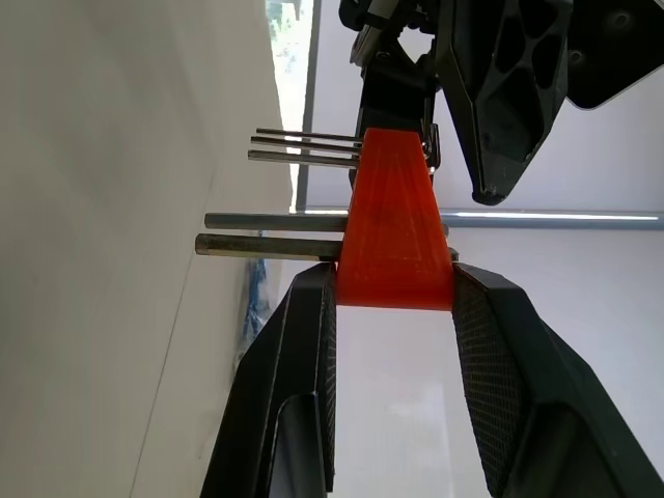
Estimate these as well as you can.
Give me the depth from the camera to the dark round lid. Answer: I can't find the dark round lid in this picture.
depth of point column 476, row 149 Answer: About 0.103 m from the camera.
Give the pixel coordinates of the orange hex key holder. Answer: column 393, row 223
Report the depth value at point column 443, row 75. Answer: Approximately 0.101 m.
